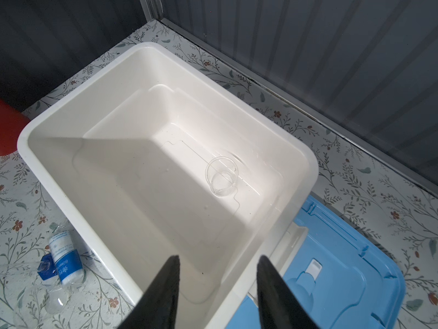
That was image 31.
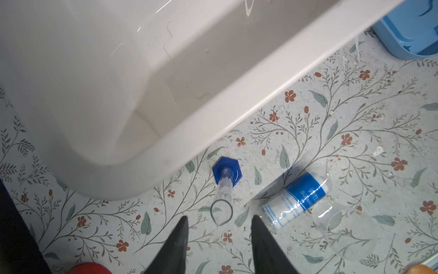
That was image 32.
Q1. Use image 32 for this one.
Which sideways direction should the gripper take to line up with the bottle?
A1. right

